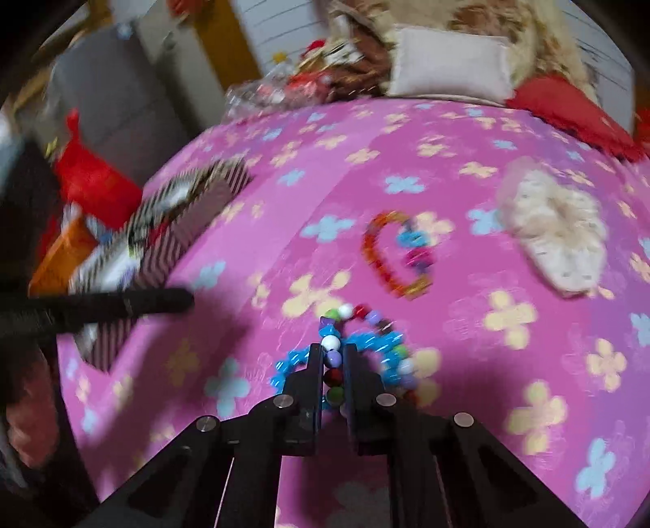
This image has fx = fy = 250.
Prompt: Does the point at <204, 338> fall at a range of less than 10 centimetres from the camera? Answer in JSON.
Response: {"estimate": false}

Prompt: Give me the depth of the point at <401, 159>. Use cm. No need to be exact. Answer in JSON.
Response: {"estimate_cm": 26}

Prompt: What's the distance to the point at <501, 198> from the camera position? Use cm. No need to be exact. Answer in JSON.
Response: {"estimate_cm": 16}

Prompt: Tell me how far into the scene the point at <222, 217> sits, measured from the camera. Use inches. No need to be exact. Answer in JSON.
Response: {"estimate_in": 11}

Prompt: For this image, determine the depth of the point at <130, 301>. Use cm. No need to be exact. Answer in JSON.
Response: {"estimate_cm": 9}

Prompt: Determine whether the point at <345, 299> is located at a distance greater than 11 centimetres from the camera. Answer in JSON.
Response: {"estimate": true}

